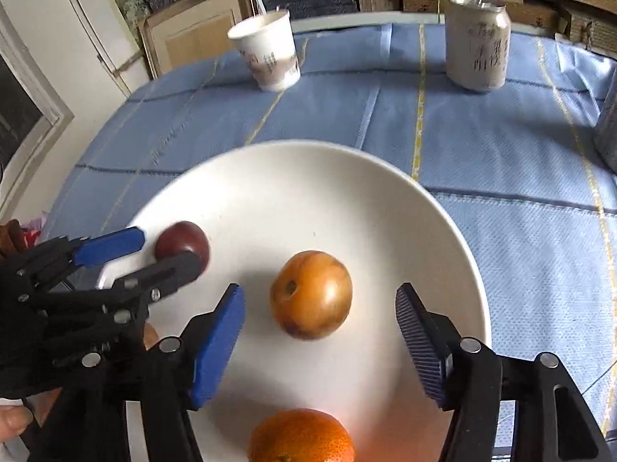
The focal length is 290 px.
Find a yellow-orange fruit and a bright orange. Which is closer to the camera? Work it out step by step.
Yellow-orange fruit: pixel (311, 294), depth ~ 12.3 cm
Bright orange: pixel (302, 453), depth ~ 8.3 cm
Depths: 8.3 < 12.3
Answer: bright orange
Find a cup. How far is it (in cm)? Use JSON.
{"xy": [269, 50], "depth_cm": 26.9}
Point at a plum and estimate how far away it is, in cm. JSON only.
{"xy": [182, 240], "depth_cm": 16.4}
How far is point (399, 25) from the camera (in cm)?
31.4
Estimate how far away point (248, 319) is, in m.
0.164
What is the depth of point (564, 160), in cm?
17.4
